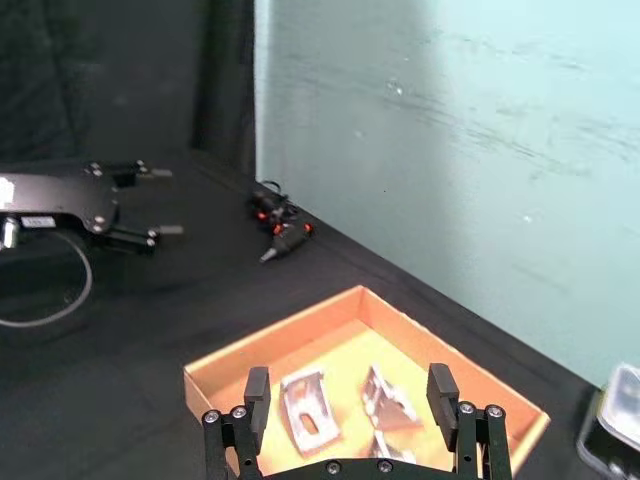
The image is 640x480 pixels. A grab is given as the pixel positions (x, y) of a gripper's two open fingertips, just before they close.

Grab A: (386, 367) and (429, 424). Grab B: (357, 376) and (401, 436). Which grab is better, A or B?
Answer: B

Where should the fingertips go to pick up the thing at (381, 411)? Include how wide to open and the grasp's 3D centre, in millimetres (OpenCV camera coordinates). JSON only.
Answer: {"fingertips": [[359, 376], [401, 436]], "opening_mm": 61, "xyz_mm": [48, 132, 317]}

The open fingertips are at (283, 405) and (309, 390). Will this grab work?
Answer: No

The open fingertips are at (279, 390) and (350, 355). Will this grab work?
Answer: No

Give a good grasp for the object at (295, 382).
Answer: [[249, 415], [351, 395]]

